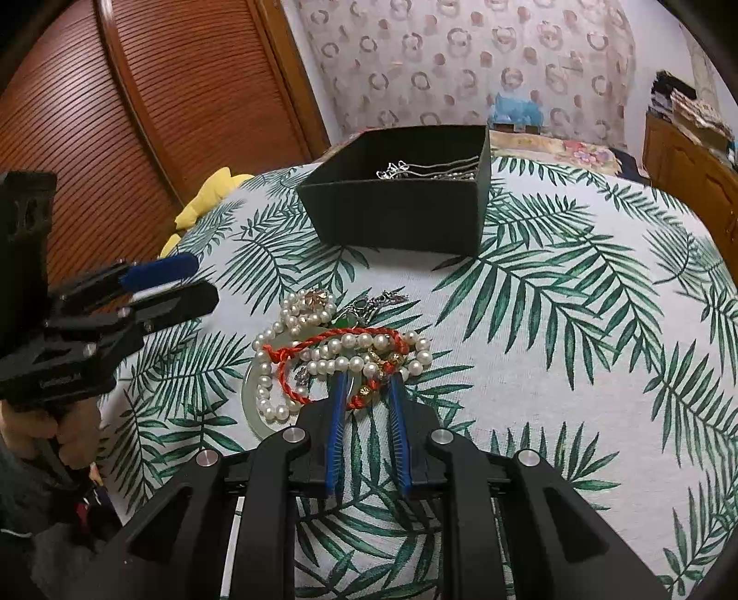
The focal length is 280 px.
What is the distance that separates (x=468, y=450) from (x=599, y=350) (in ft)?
0.344

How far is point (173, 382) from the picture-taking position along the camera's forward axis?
7.07 inches

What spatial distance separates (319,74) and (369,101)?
497 millimetres

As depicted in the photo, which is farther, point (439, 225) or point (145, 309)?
point (439, 225)

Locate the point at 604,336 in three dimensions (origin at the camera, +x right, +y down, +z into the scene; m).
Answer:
(0.131, 0.014, 0.116)

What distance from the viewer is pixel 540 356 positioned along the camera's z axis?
0.124 m

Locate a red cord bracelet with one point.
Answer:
(295, 364)

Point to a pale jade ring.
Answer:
[251, 406]

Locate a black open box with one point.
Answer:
(401, 221)

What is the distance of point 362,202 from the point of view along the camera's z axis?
17.9 centimetres

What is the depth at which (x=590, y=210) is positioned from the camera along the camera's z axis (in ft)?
0.588

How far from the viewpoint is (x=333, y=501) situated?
108 millimetres

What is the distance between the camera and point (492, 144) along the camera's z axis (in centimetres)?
98.8

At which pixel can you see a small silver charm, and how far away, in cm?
[378, 300], 17.7 cm

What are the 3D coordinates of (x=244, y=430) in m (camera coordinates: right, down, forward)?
(-0.070, 0.068, 0.142)

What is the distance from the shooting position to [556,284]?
0.147 meters

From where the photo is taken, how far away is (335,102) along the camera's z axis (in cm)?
184.4

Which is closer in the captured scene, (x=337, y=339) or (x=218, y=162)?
(x=337, y=339)

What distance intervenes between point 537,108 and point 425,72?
2.608 ft

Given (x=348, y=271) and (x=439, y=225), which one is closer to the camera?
(x=439, y=225)

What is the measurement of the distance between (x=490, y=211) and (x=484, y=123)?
6.390 feet
